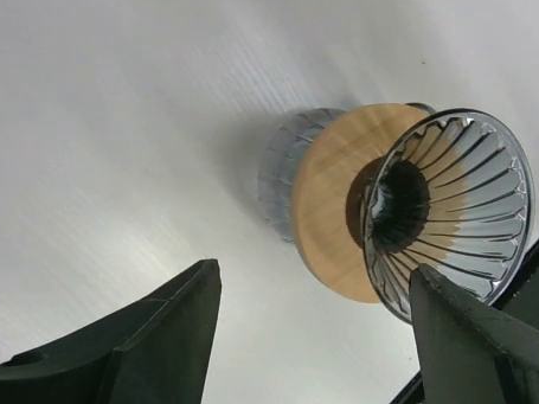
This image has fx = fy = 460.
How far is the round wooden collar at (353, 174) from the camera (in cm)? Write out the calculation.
Real size ≈ 10.3 cm
Edges: (325, 284), (371, 105)
Apparent size = √((371 − 325)² + (284 − 105)²) = 185 px
Distance = focal length × real size / apparent size = 460 × 10.3 / 185 = 25.6 cm
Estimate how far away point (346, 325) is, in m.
0.407
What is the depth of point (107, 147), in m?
0.296
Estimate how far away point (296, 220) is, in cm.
25.0
